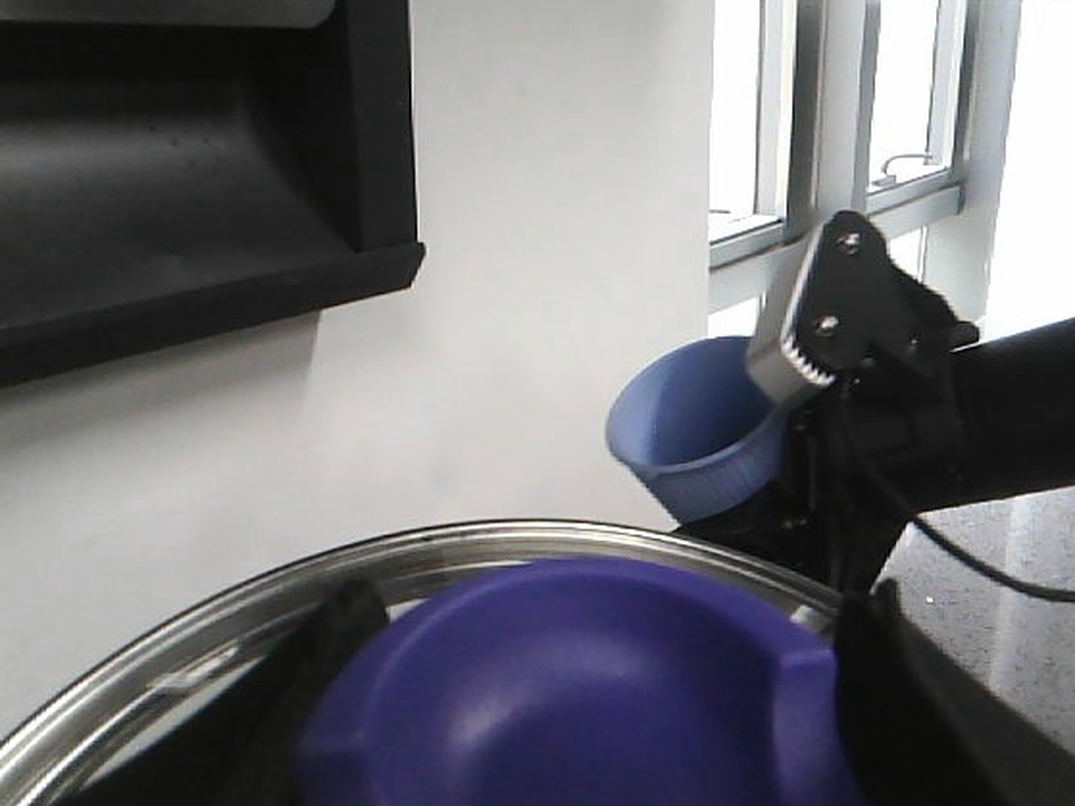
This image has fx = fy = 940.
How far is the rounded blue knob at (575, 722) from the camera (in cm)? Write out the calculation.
Actual span ~ 5.4 cm
Endpoints: (308, 722), (835, 722)
Span in the image = 835 - 308 = 527 px
Depth = focal length * actual span / span in the image = 940 * 5.4 / 527 = 9.6 cm
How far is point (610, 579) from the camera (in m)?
0.114
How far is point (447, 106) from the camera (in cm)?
51.8
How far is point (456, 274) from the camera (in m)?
0.549
